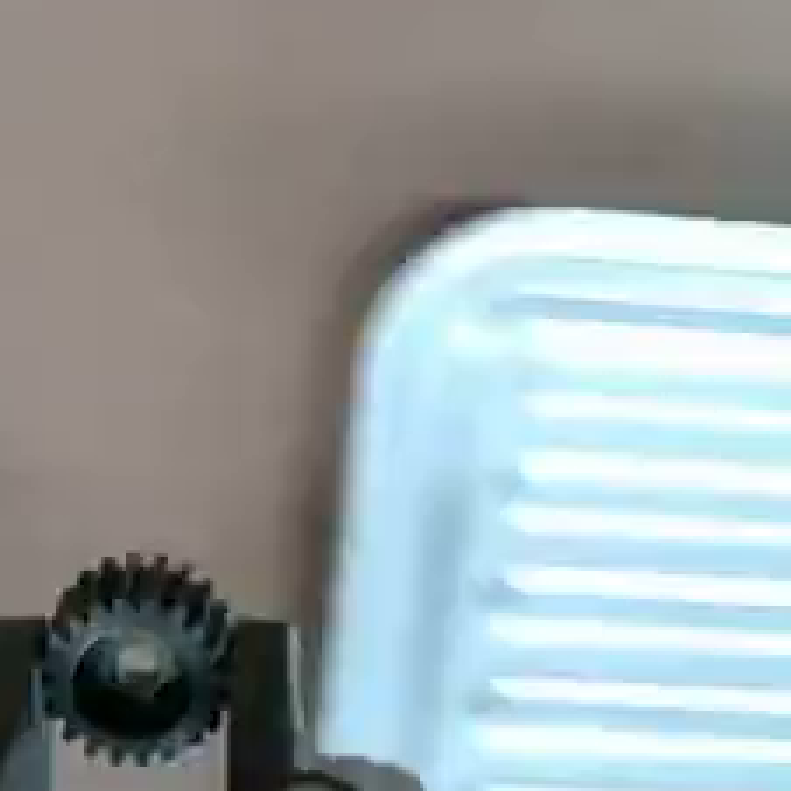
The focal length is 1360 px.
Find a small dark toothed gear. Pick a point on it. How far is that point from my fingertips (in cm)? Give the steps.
Where the fingertips would meet: pixel (144, 694), depth ≈ 15.6 cm
Small dark toothed gear: pixel (145, 628), depth ≈ 14.5 cm
Forward = object depth − fingertip depth = 14.5 − 15.6 = -1.1 cm
Right of the fingertips ≈ 0.1 cm
Down from the fingertips ≈ -1.1 cm
Distance = √(forward² + right² + down²) = √((-1.1)² + 0.1² + (-1.1)²) = 1.6 cm
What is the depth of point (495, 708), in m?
0.231
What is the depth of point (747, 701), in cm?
23.2
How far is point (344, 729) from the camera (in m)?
0.223
